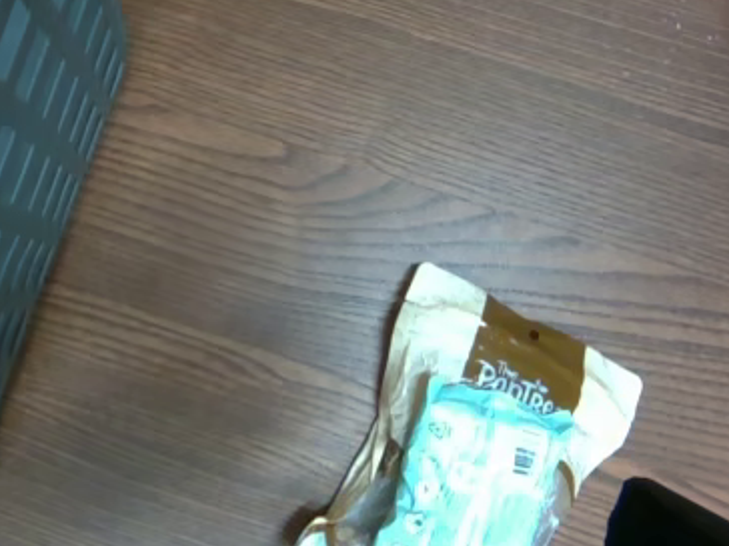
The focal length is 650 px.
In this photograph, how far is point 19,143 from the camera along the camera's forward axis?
245 millimetres

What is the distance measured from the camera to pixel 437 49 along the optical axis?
41.1cm

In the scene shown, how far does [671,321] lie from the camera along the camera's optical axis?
42.0 centimetres

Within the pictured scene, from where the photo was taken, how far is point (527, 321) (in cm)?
40.1

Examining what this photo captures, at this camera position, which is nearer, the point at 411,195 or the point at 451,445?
the point at 451,445

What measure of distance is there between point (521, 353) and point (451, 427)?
0.067 m

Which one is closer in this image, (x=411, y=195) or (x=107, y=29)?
(x=107, y=29)

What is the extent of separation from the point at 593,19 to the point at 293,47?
0.188 metres

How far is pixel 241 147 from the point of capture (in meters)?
0.391

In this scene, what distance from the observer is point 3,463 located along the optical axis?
36.1cm

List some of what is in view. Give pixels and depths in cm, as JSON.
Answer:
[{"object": "snack pouch", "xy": [483, 459], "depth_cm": 34.4}]

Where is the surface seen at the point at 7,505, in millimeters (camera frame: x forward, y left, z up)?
(360, 211, -138)

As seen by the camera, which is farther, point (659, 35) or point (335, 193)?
point (659, 35)

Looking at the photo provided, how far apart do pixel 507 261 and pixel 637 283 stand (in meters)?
0.081

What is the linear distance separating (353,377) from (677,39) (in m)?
0.292

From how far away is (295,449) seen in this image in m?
0.385

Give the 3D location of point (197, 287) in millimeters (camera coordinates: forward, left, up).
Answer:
(383, 101, -8)

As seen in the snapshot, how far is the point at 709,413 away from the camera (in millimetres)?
419
